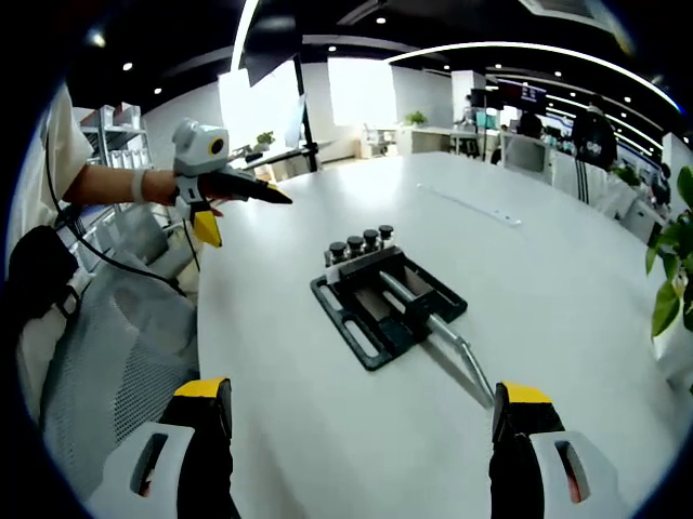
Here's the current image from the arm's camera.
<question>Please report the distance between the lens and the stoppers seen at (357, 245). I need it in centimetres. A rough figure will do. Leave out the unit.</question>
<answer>26</answer>
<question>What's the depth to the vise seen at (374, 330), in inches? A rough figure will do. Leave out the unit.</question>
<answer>9</answer>
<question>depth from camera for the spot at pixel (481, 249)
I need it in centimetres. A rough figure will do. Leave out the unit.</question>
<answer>32</answer>
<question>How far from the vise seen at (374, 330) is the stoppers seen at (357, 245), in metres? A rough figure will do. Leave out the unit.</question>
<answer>0.10</answer>
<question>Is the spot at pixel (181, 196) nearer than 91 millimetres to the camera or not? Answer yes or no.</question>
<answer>No.</answer>
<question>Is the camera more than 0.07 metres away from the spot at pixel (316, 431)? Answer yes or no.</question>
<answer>Yes.</answer>
